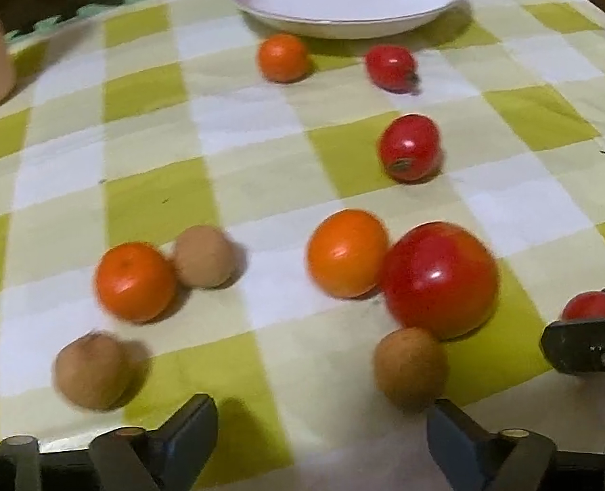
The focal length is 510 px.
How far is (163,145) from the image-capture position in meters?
0.27

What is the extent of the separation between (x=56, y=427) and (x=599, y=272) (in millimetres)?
237

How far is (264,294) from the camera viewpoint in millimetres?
205

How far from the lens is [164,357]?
187 millimetres

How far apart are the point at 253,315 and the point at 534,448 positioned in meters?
0.13

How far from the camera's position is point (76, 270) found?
0.714 ft

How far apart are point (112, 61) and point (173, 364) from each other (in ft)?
0.86

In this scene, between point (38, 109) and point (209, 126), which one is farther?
point (38, 109)

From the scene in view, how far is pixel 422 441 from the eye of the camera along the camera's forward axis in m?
0.16

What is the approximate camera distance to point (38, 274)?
0.22 meters

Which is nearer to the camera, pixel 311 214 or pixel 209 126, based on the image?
pixel 311 214

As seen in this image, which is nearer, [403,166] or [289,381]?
[289,381]

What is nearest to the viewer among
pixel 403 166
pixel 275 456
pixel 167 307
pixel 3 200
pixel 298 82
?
pixel 275 456

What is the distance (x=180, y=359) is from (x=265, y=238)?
6.7 cm

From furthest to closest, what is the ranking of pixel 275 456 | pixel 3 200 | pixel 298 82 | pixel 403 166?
pixel 298 82
pixel 3 200
pixel 403 166
pixel 275 456

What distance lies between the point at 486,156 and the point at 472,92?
0.199ft

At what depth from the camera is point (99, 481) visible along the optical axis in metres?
0.08

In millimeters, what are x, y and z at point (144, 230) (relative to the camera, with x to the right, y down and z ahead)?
(-74, -8, 232)

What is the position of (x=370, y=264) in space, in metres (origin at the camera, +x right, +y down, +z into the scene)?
(0.025, 0.007, 0.187)

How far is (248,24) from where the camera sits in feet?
1.20

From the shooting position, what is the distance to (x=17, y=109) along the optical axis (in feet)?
1.04

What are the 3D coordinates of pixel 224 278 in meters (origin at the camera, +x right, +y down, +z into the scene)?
(-0.032, 0.013, 0.203)

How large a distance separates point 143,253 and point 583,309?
16.6 centimetres
